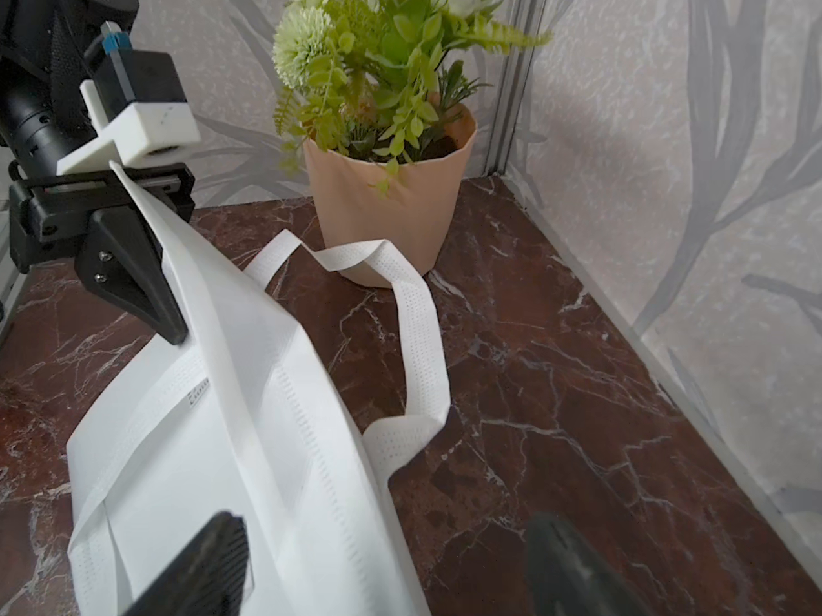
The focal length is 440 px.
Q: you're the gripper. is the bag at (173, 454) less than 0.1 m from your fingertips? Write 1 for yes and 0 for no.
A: 0
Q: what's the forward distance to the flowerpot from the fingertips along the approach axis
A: 0.385 m.
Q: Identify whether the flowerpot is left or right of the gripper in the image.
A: Right.
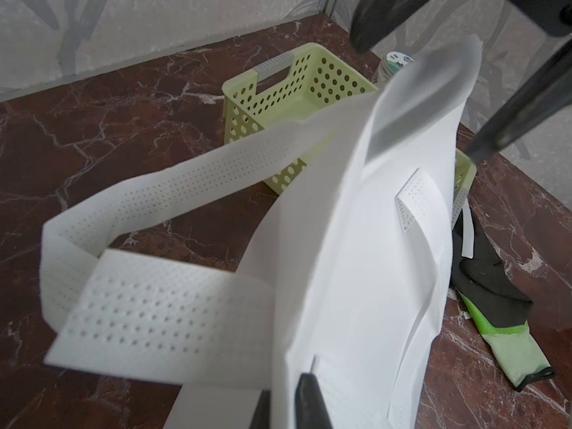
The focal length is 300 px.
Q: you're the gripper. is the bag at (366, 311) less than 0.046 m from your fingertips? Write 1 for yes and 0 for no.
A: 0
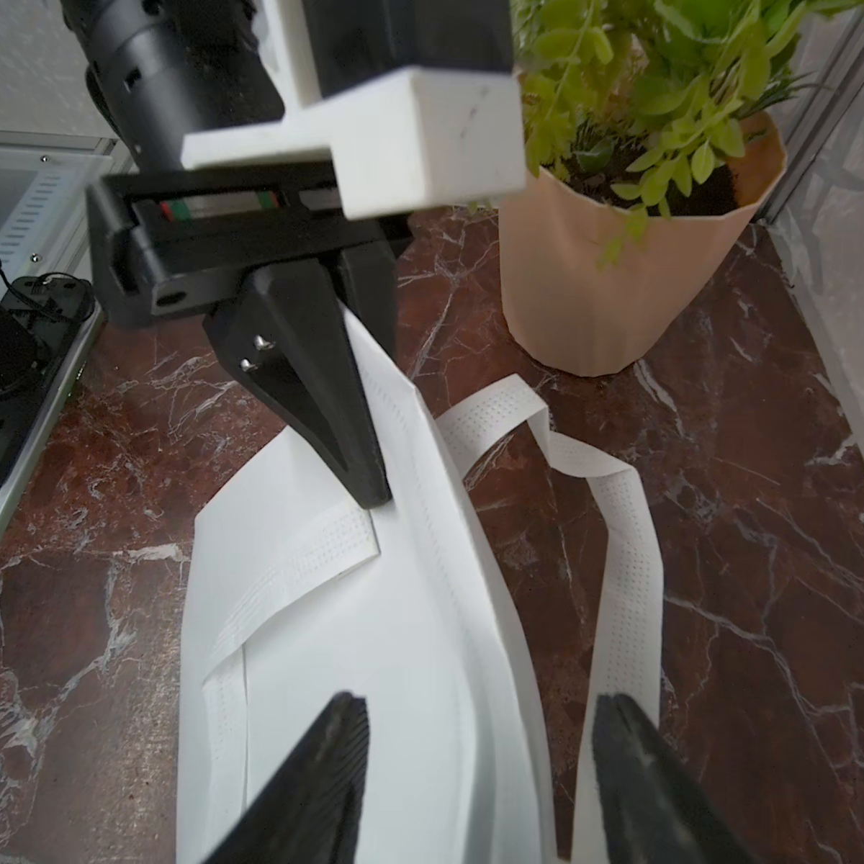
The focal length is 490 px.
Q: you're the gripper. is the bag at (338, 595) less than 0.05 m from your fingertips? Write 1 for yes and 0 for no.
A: 0
